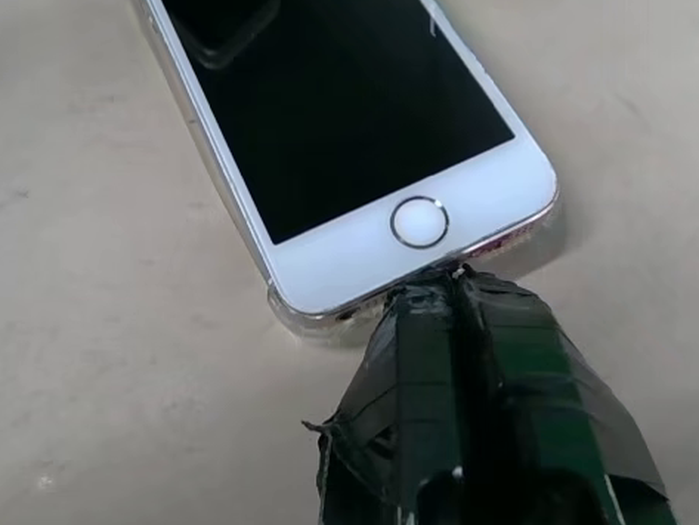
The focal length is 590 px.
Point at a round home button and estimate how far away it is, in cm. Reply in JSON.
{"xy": [420, 218], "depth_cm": 10.8}
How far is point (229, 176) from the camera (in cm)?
11.2
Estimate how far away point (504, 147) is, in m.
0.116
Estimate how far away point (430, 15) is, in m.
0.128
